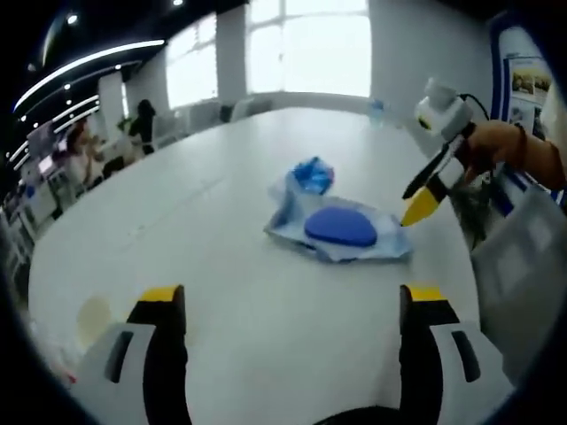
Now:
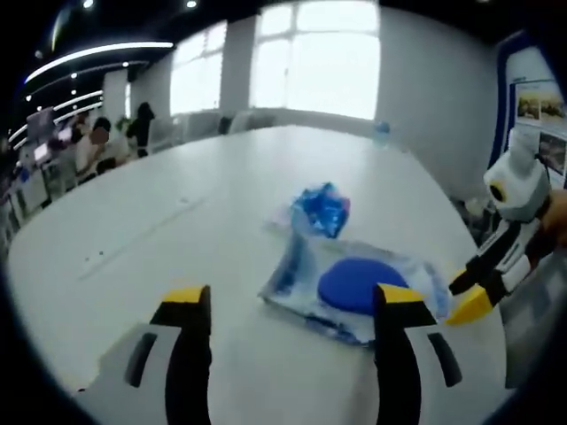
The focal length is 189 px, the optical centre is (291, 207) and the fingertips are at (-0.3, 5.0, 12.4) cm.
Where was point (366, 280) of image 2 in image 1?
[339, 221]
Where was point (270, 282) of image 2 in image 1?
[270, 222]
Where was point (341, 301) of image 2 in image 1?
[321, 234]
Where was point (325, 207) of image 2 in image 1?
[313, 175]
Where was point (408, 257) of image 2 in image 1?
[376, 208]
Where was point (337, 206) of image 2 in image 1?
[323, 174]
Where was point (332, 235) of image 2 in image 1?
[318, 194]
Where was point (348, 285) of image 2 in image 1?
[327, 224]
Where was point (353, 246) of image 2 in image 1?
[331, 200]
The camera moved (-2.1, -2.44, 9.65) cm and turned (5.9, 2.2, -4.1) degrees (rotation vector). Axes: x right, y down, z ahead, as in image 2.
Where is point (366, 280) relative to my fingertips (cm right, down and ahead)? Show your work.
In image 1: (339, 221)
Lens distortion: too large to triangulate
Depth ~ 18.2 cm
Right of the camera ~ 8.2 cm
Down from the camera ~ 7.9 cm
From the fingertips = (right, down, depth) - fingertips = (8.2, 7.9, 18.2) - (-0.3, 5.0, 12.4) = (8.5, 2.9, 5.8) cm
Between the fingers? no
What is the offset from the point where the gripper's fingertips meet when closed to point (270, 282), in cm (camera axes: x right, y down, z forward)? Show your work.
In image 1: (270, 222)
Lens distortion: too large to triangulate
Depth ~ 16.3 cm
Right of the camera ~ -1.9 cm
Down from the camera ~ 6.9 cm
From the fingertips = (right, down, depth) - fingertips = (-1.9, 6.9, 16.3) - (-0.3, 5.0, 12.4) = (-1.6, 1.9, 3.9) cm
Between the fingers? no
